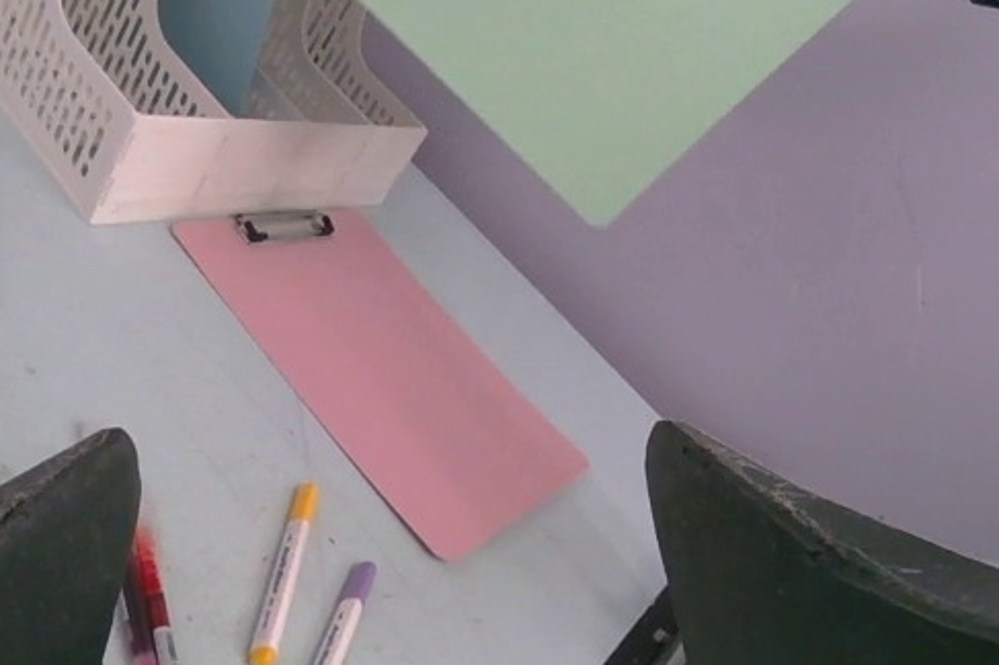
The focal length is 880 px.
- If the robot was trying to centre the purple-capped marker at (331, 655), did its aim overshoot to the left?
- no
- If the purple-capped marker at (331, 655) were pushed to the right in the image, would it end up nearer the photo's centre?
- yes
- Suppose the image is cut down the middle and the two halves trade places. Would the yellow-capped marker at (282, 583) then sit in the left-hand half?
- no
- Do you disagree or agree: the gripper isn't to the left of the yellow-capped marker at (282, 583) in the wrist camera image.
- agree
